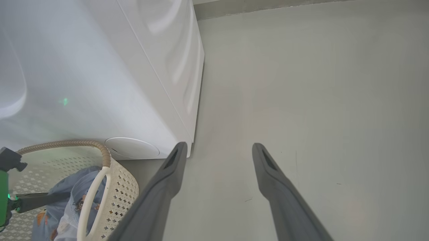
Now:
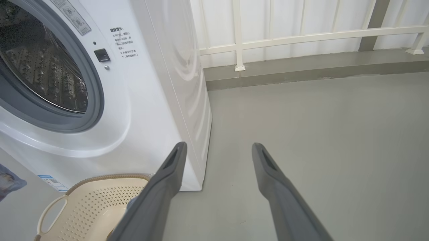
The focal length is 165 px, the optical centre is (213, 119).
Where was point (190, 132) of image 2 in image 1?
[158, 72]
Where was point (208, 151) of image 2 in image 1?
[200, 102]
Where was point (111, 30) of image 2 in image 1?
out of view
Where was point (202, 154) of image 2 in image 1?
[188, 107]
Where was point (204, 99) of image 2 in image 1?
[190, 22]
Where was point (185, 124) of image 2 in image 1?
[143, 54]
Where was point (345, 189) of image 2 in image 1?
[391, 154]
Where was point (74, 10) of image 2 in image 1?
out of view
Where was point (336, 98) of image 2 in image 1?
[377, 26]
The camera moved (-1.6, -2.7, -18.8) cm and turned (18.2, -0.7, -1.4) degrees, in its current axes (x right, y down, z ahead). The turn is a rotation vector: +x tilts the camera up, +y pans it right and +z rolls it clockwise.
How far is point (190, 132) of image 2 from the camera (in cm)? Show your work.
Same point in image 1: (158, 72)
Lens distortion: small
Corrected for the turn = (158, 72) rotated by (-18.2, 0.7, 1.4) degrees = (163, 124)
Parallax in x = 163 − 190 = -27 px
Pixels from centre = 163 − 213 = -50 px
Depth = (focal length × move right − pixels from centre × move ahead) ÷ parallax = (165 × (-1.6) − (-50) × (-18.8)) ÷ (-27) = (-264 − 940) ÷ (-27) = -1204 ÷ (-27) = 44.6 cm
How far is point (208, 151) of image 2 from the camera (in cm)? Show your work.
Same point in image 1: (200, 102)
Lens distortion: small
Corrected for the turn = (200, 102) rotated by (-18.2, 0.7, 1.4) degrees = (202, 155)
Parallax in x = 202 − 208 = -6 px, too small to triangulate
Depth ≈ 67.6 cm
